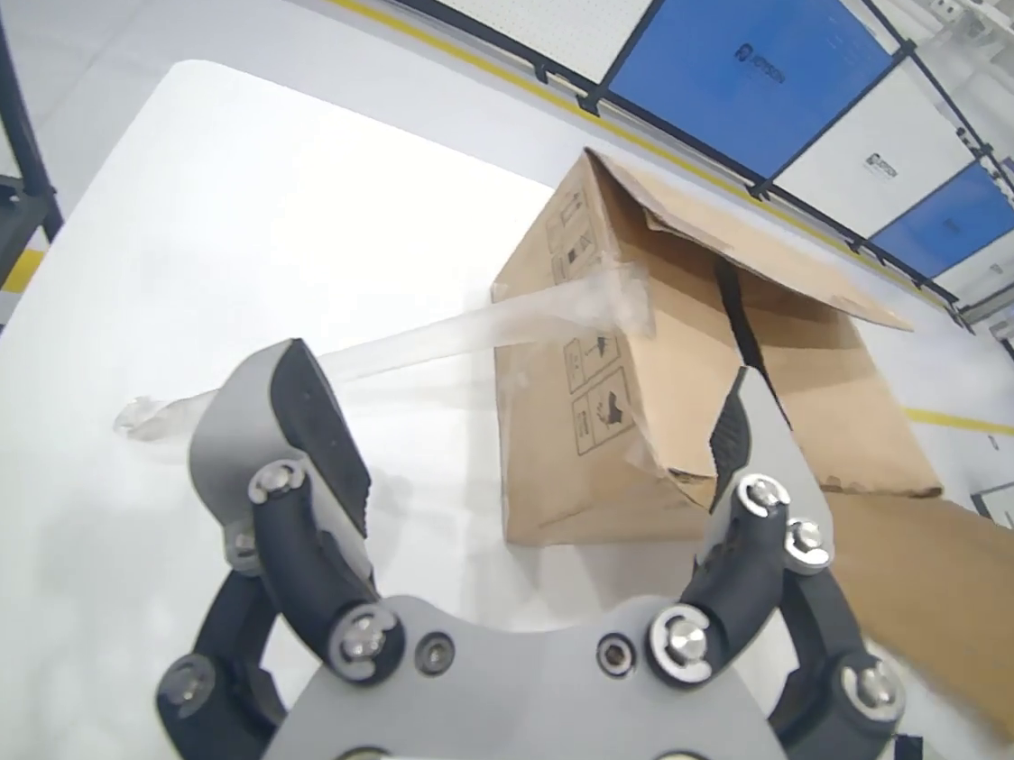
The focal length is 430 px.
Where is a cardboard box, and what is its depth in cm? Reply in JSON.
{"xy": [606, 422], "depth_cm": 22.4}
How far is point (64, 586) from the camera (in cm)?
18.5
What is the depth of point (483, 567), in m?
0.28
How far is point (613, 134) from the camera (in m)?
2.29
